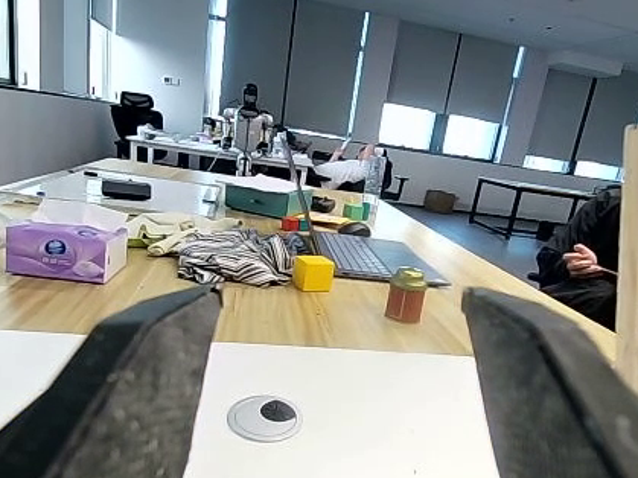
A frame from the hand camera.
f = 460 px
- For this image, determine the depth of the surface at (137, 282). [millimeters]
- 618 millimeters.
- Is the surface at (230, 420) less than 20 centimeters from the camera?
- Nope.
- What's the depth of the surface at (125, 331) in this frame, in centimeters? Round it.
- 7 centimeters.
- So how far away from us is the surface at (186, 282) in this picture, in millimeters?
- 647 millimeters.
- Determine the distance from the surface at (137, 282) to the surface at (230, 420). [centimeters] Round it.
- 33 centimeters.
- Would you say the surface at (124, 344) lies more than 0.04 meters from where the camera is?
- Yep.
